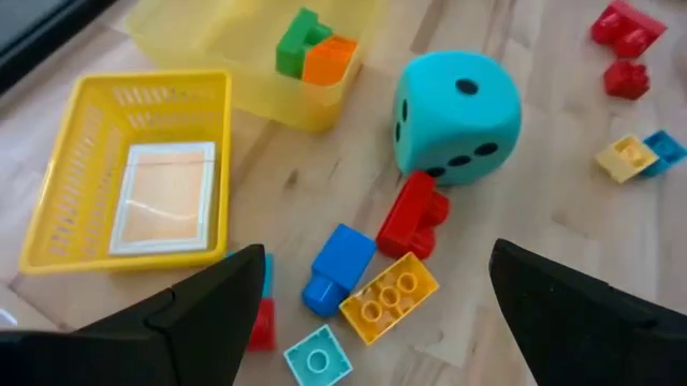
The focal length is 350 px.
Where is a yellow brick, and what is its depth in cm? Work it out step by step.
Location: (391, 297)
Edges: (352, 326), (426, 269)
Size in the image = sqrt((426 - 352)^2 + (326 - 269)^2) = 93 px
Actual size ≈ 6.5 cm
Depth = focal length * actual size / size in the image = 350 * 6.5 / 93 = 24.5 cm
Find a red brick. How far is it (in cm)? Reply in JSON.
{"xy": [414, 214], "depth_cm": 25.5}
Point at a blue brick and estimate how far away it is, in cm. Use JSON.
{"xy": [338, 264], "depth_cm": 23.3}
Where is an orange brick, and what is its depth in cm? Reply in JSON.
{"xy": [329, 63], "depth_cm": 27.7}
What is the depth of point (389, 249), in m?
0.26
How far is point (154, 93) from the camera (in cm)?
27.3
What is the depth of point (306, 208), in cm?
28.6
